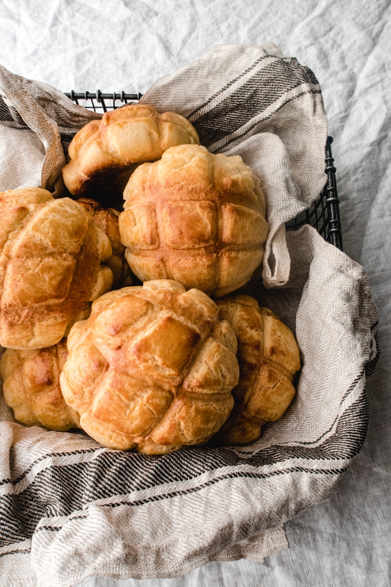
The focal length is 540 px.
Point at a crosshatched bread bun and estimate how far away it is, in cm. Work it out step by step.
Position in the image: (151, 367)
Edges: (74, 408), (230, 327)
Size in pixels = sqrt((230 - 74)**2 + (408 - 327)**2) = 176 px
True size ~ 9.4 cm
Distance = focal length * true size / size in pixels = 540 * 9.4 / 176 = 28.8 cm
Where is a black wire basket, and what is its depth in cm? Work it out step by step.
Position in the image: (312, 216)
Edges: (70, 92), (338, 214)
Size in pixels = sqrt((338 - 70)**2 + (214 - 92)**2) = 294 px
True size ~ 21.3 cm
Distance = focal length * true size / size in pixels = 540 * 21.3 / 294 = 39.1 cm
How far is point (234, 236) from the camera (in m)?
0.315
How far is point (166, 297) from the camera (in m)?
0.301
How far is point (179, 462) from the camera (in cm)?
28.6
